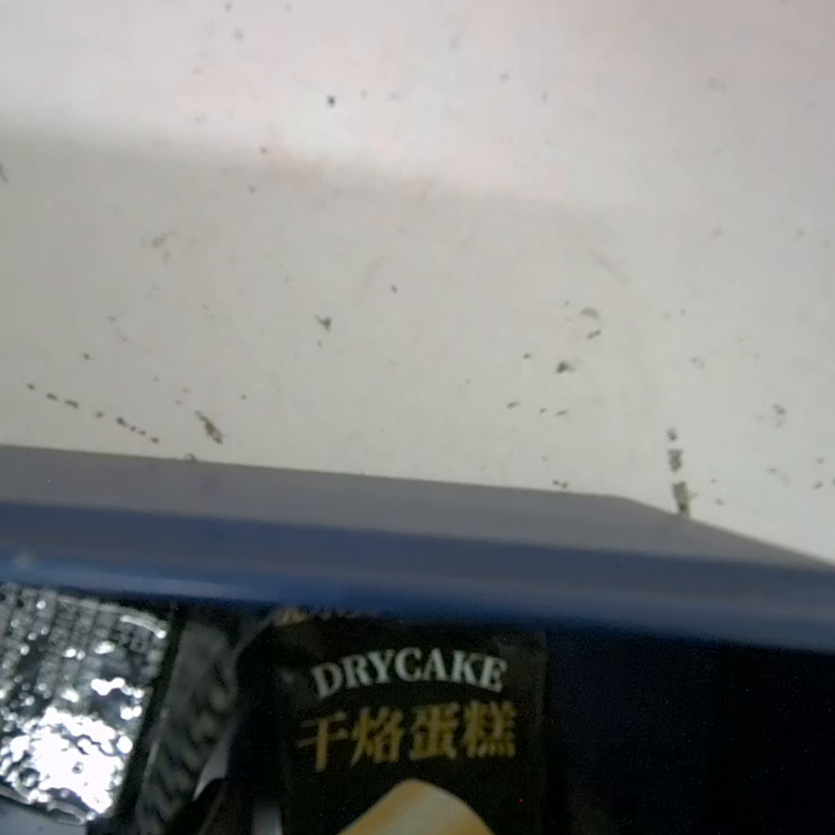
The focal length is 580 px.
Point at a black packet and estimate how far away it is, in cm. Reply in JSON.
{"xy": [411, 740], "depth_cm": 7.7}
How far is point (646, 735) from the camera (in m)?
0.100
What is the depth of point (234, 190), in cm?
9.3
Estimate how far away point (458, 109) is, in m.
0.093
